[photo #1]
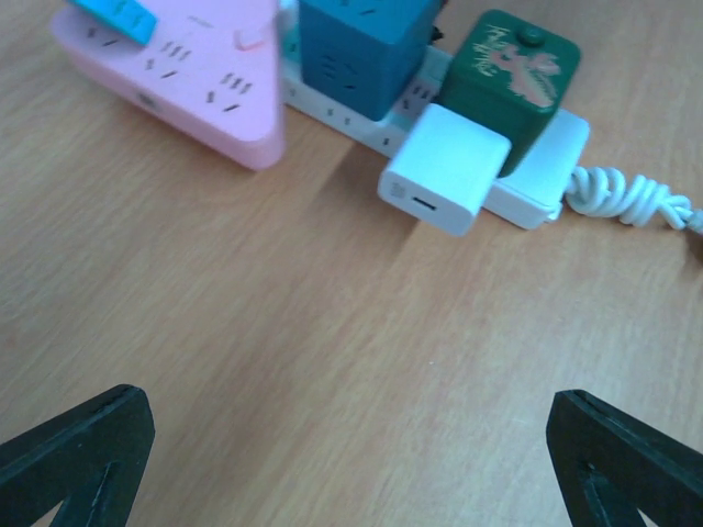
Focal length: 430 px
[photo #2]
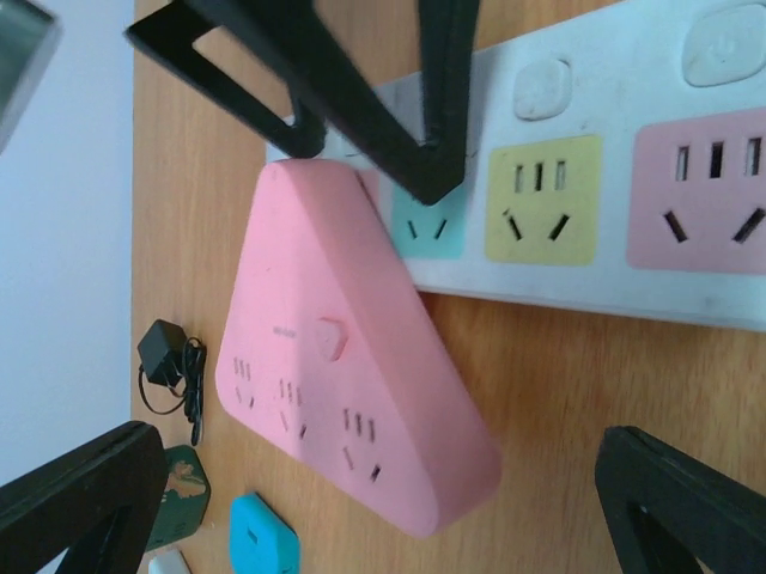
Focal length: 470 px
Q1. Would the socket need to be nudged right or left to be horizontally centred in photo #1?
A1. right

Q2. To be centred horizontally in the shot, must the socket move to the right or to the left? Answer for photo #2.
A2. left

